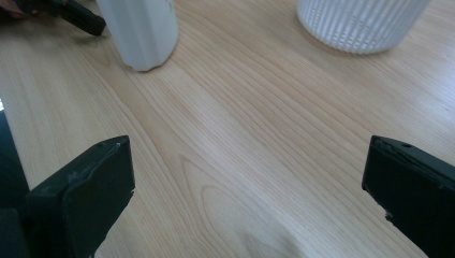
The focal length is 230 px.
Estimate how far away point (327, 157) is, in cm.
17.7
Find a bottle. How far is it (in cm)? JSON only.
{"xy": [141, 19], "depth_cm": 19.8}
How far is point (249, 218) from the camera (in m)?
0.153
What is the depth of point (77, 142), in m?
0.190
